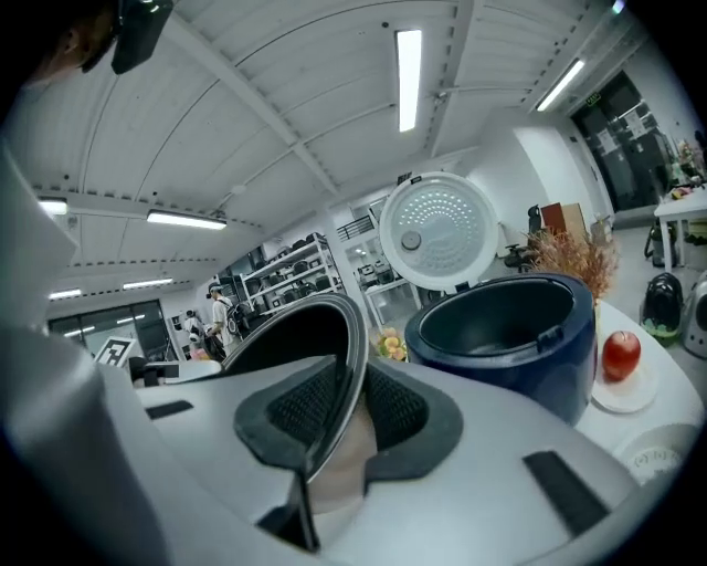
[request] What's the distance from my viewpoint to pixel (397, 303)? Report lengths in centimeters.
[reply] 318.2 centimeters.
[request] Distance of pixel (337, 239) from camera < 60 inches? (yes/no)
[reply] No.
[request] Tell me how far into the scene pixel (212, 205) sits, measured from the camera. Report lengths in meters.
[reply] 2.045 meters.
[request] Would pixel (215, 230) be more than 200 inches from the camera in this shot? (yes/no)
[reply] No.
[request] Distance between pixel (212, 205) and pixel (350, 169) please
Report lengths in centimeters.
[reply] 241.9 centimeters.
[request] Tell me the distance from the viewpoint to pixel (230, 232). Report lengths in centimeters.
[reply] 307.0 centimeters.
